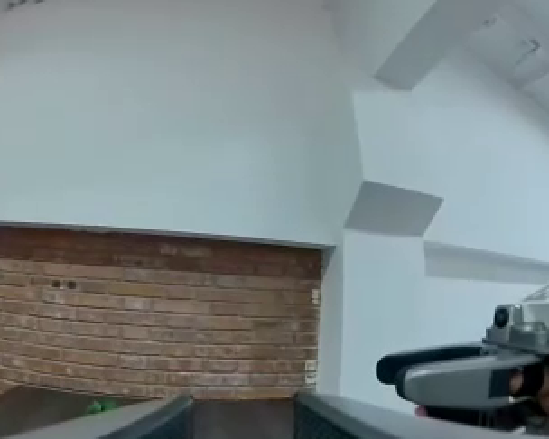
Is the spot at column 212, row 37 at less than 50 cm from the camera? no
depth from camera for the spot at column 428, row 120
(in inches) 46.6 in
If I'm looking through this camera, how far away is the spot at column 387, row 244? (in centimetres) 112.2 cm
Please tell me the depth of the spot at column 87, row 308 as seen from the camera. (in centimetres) 91.0 cm
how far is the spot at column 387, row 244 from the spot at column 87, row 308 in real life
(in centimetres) 127.8 cm
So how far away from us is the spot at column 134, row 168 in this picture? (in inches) 38.8 in
